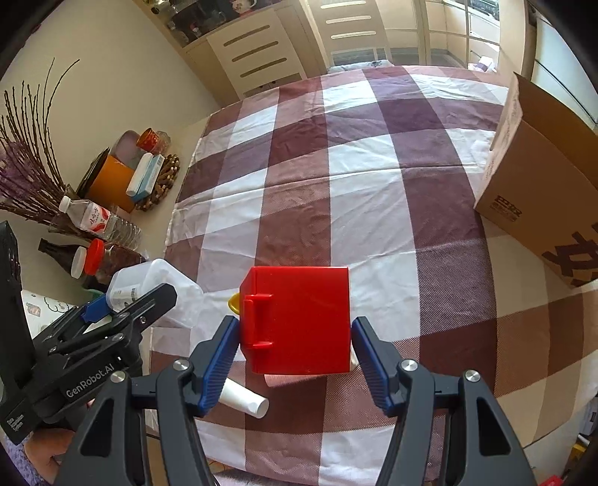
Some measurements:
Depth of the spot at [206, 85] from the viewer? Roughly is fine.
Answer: It's about 95 centimetres away.
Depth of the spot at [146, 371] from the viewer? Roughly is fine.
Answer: It's about 33 centimetres away.
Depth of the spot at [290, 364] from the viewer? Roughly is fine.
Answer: It's about 10 centimetres away.
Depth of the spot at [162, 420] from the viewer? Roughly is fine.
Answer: It's about 5 centimetres away.
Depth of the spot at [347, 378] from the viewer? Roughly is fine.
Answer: It's about 23 centimetres away.
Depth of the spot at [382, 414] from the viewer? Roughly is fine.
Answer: It's about 20 centimetres away.
